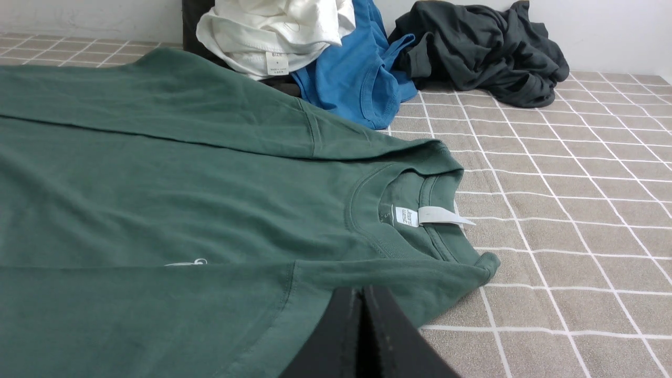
How big is the depth gap between the collar seen at <365, 203> and the point at <565, 306> in mm? Leave out the unit.
=> 89
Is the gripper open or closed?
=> Closed, or nearly so
Tell me which of the loose neck label seen at <440, 214> and the point at <27, 107> is more distant from the lens.
=> point at <27, 107>
How far does the camera sit from the point at <92, 71> in mm? Leave out the unit.
=> 551
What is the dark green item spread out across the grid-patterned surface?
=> A shirt
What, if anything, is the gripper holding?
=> The gripper does not appear to be holding anything.
